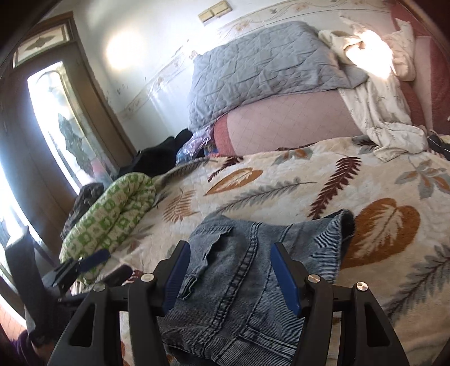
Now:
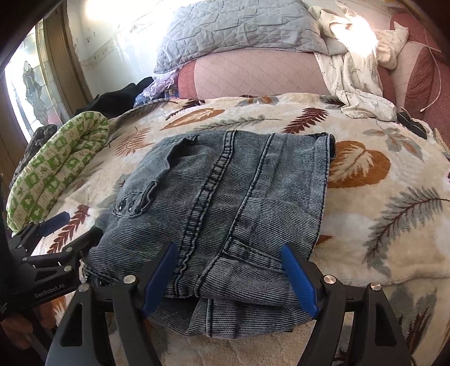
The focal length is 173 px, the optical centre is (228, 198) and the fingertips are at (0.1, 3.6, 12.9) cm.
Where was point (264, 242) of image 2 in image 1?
[271, 329]
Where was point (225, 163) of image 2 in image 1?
[250, 259]
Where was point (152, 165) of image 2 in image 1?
[194, 254]
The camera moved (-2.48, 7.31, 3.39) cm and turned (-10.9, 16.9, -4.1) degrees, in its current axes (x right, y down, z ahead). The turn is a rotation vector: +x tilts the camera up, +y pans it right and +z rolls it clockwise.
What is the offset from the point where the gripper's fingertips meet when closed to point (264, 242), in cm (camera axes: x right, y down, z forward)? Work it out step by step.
Match in image 1: (271, 329)
Lens distortion: too large to triangulate
Depth: about 11.1 cm
Right of the camera = (x - centre x) * depth / focal length = (264 - 228) * 11.1 / 173 = 2.3 cm
Down from the camera = (y - centre y) * depth / focal length = (242 - 198) * 11.1 / 173 = 2.8 cm
Offset = (right, down, depth) - fingertips = (2.3, 2.8, 11.1) - (0.1, 3.6, 12.9) = (2.2, -0.8, -1.8) cm
Is that point where the fingertips would close? maybe
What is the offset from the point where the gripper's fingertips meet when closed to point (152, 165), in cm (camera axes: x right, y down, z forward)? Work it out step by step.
Match in image 1: (194, 254)
Lens distortion: too large to triangulate
Depth: about 16.8 cm
Right of the camera: about -8.0 cm
Down from the camera: about -3.5 cm
Offset = (right, down, depth) - fingertips = (-8.0, -3.5, 16.8) - (0.1, 3.6, 12.9) = (-8.1, -7.1, 3.9) cm
Is that point where the fingertips would close? no
